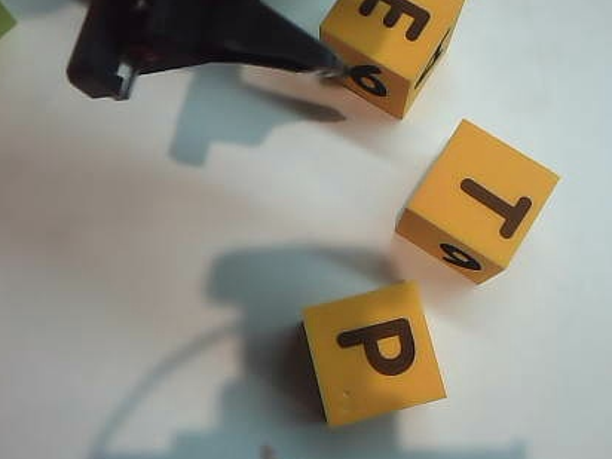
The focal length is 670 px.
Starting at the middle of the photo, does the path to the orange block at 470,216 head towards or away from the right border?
towards

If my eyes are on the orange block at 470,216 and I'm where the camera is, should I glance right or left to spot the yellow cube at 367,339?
left

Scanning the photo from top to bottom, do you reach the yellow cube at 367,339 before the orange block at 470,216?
no

